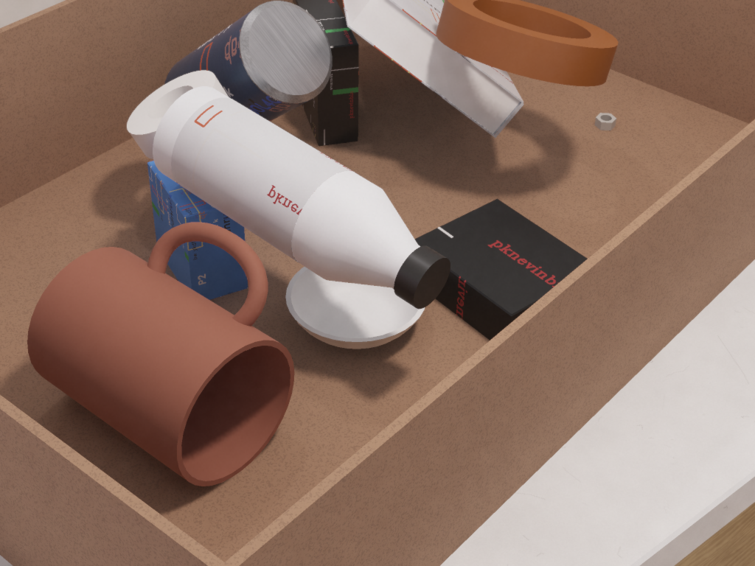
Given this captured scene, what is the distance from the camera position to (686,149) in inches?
35.61

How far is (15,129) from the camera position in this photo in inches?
32.26

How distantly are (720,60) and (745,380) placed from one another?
294mm

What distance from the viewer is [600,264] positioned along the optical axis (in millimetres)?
616

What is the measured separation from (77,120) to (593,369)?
15.57 inches

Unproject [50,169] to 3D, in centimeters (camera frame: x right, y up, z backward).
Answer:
(-21.8, 7.5, -85.7)

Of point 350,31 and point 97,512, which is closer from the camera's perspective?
point 97,512

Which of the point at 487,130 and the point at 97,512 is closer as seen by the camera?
the point at 97,512

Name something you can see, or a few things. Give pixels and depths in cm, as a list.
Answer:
- nut [605,121]: 91.8 cm
- book [434,59]: 81.2 cm

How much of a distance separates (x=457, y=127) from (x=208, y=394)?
323 millimetres

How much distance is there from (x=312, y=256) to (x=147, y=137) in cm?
16.0

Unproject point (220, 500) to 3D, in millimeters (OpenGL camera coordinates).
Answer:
(-79, -109, -646)

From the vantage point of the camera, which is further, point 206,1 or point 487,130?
point 206,1

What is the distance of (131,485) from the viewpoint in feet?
2.14

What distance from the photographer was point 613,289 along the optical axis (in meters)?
0.64

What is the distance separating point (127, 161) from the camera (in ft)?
2.89

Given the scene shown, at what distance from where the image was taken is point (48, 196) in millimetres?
848

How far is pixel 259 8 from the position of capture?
795 mm
